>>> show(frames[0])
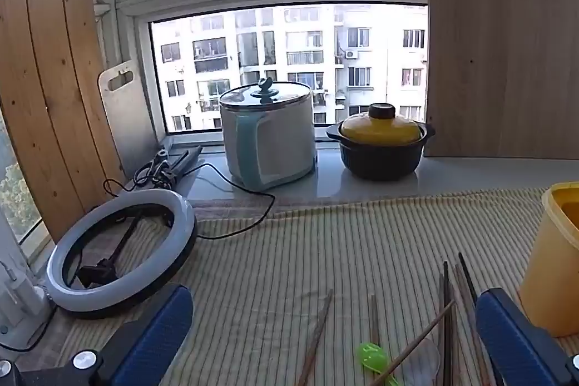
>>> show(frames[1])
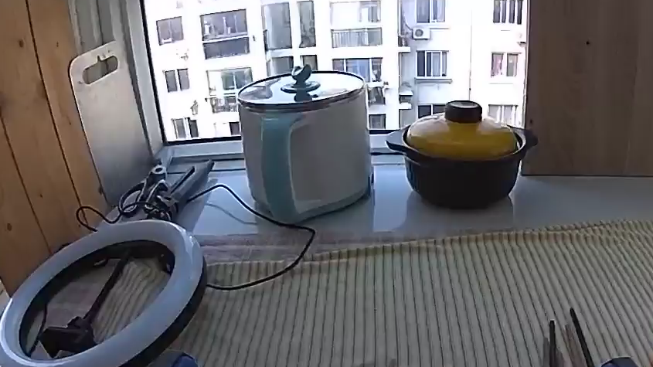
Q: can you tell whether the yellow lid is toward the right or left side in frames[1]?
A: Right.
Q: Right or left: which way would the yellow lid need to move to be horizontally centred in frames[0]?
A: Left.
